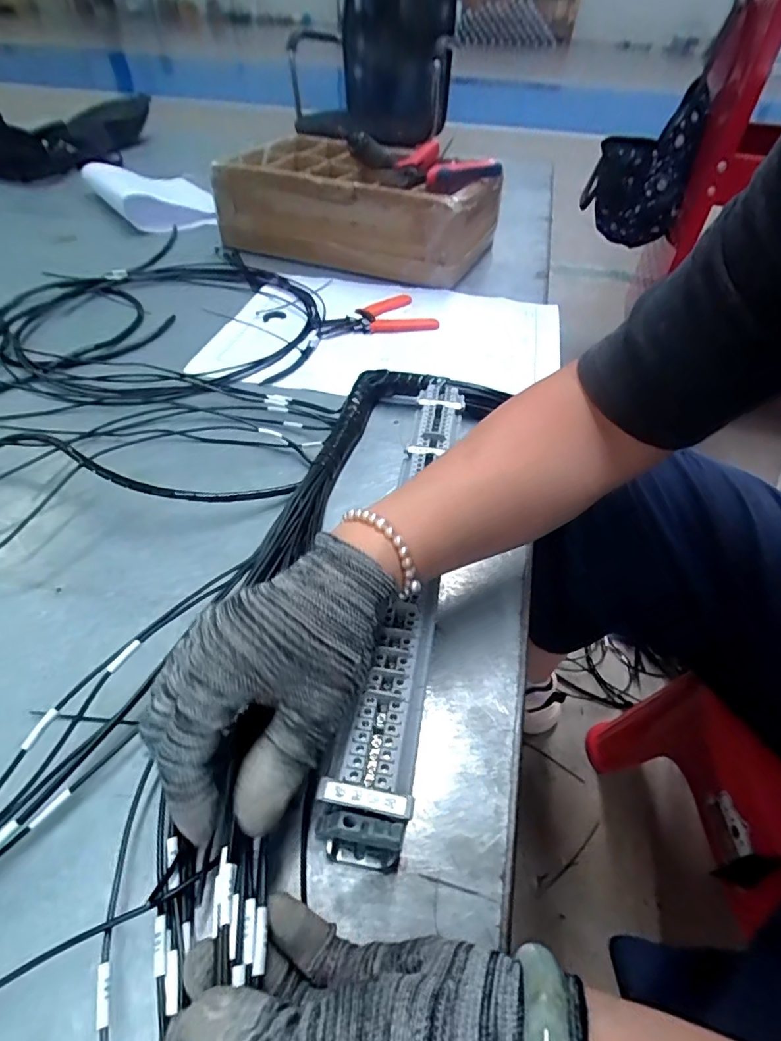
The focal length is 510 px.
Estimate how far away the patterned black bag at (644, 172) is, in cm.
118.2
